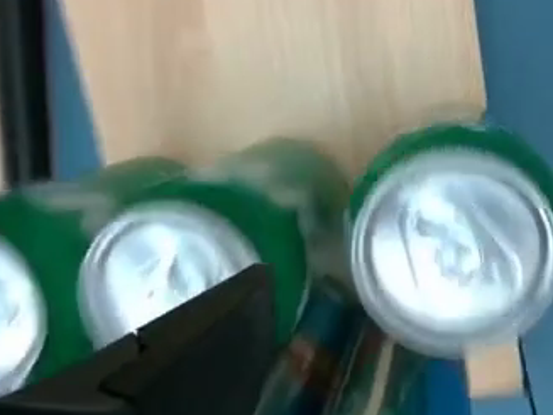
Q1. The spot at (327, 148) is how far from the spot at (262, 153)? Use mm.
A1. 46 millimetres

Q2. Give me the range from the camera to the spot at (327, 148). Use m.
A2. 0.269 metres

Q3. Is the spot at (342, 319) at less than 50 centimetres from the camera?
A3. yes

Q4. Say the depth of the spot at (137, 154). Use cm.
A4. 30.1 centimetres

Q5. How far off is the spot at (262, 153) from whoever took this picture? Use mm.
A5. 236 millimetres

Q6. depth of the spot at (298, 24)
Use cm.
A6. 26.0 centimetres

